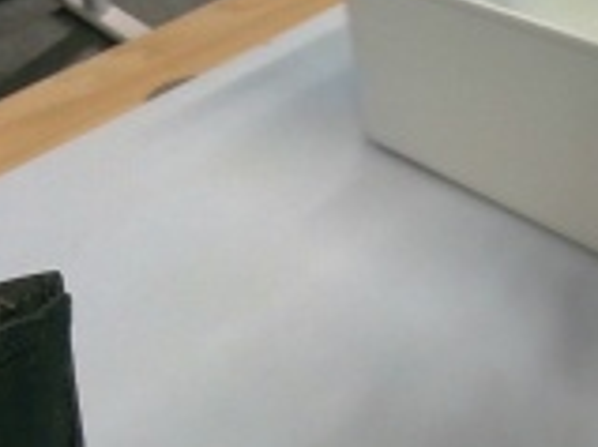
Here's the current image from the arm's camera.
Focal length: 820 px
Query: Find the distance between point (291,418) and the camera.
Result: 0.281 m
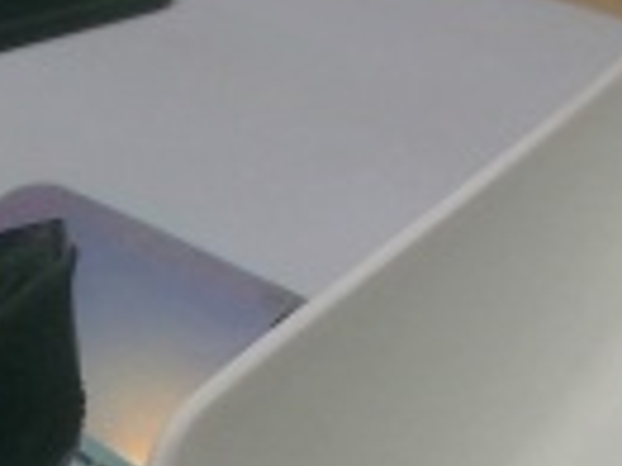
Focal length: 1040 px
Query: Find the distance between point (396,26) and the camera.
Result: 0.458 m
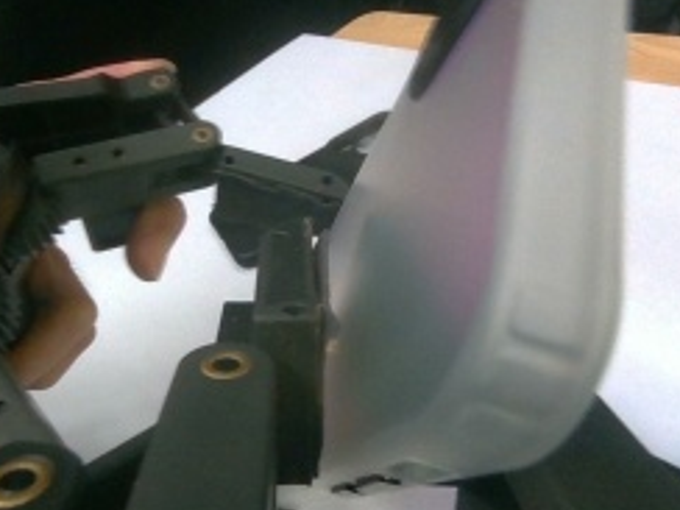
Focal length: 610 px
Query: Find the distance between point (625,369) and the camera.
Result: 0.275 m
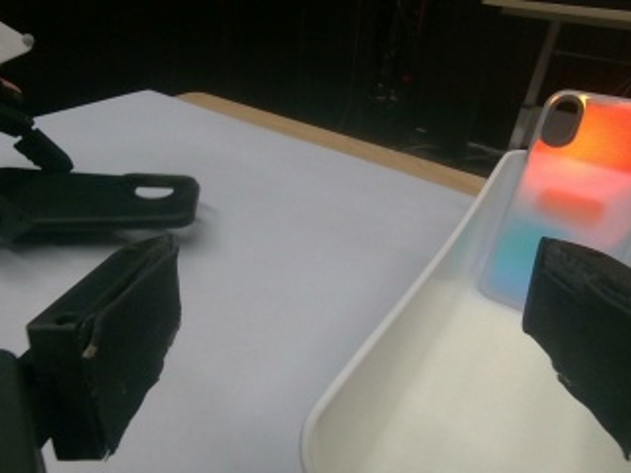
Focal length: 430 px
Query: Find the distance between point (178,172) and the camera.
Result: 0.444 m
